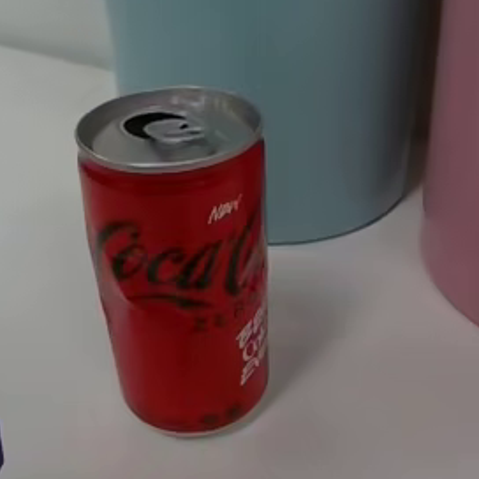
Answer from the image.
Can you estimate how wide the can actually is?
around 5.0 centimetres
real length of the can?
around 10.9 centimetres
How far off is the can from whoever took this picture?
around 18.8 centimetres
